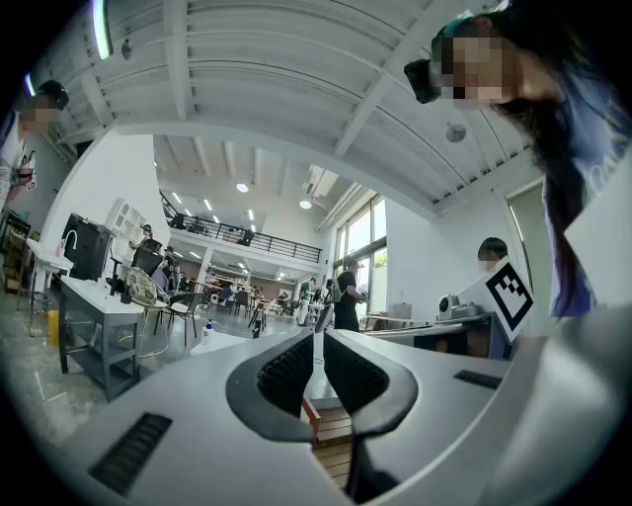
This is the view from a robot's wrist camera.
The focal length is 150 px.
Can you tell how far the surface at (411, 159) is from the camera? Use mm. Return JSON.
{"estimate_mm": 1517}
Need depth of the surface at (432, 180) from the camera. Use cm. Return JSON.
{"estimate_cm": 170.6}
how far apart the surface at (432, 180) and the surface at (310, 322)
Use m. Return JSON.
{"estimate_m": 5.092}
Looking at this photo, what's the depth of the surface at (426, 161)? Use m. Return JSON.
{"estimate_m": 1.473}
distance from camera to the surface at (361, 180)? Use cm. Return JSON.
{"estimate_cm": 173.6}
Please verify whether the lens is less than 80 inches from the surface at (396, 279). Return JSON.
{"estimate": false}
